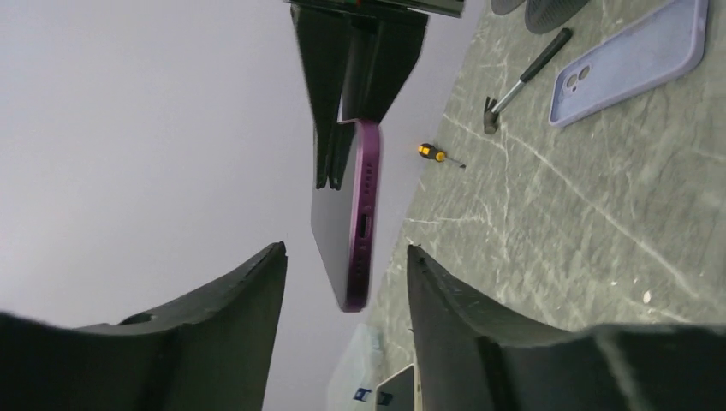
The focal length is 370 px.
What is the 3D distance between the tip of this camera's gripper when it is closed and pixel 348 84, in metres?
0.07

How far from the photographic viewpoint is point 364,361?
66.2 centimetres

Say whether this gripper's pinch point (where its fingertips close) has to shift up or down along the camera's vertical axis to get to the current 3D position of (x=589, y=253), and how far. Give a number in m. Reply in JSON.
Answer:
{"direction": "down", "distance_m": 0.023}

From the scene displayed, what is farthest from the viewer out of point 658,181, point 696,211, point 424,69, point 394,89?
point 424,69

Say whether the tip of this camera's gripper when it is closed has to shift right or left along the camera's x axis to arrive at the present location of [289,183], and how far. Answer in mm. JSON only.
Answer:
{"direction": "left", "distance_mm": 145}

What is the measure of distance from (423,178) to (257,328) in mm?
702

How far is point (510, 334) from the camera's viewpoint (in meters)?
0.06

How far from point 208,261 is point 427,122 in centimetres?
55.2

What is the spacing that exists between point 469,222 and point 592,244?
22.8 centimetres

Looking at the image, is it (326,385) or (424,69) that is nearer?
(424,69)

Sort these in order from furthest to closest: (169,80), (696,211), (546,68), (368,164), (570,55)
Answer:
(169,80), (546,68), (570,55), (696,211), (368,164)

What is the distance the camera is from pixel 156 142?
2.333 feet

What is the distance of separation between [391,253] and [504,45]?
465 mm

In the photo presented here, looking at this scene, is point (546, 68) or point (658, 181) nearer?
point (658, 181)

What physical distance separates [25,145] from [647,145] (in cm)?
92.7

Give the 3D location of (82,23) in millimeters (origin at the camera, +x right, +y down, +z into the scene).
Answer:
(-498, -328, 651)

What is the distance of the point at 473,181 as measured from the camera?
57.7cm

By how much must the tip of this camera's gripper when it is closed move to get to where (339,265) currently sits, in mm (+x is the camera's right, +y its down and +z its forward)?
(-3, 5, -7)

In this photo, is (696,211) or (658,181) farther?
(658,181)

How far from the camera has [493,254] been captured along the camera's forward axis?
18.22 inches

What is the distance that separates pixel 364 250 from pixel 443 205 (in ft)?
1.80

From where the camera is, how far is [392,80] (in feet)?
0.53

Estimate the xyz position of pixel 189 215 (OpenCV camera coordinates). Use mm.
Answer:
(-350, 15, 748)

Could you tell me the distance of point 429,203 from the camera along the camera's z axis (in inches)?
28.12

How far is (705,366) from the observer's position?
0.106 feet

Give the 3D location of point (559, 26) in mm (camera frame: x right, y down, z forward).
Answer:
(262, -241, 485)

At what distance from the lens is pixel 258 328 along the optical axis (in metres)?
0.12
